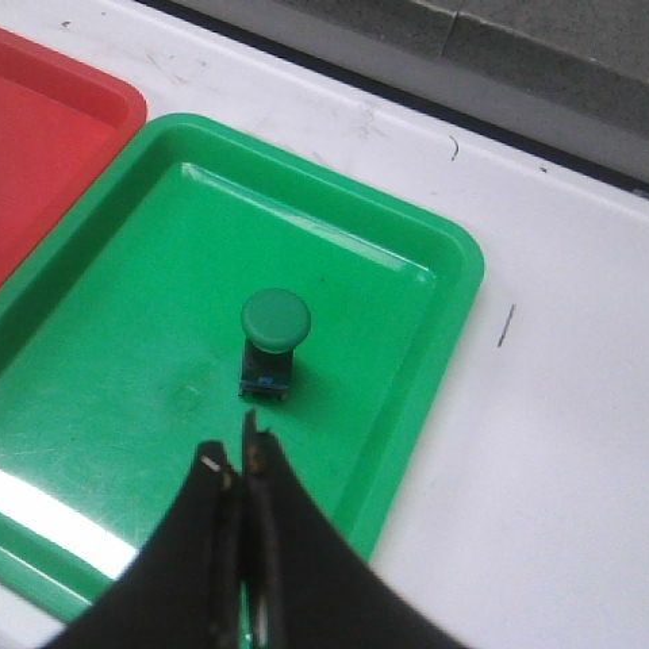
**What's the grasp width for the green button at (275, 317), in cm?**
Roughly 3.6 cm.

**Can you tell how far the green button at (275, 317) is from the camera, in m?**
Roughly 0.355 m.

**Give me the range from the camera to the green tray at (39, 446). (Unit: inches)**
Roughly 15.1 in.

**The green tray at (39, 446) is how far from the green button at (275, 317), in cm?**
Roughly 15.6 cm.

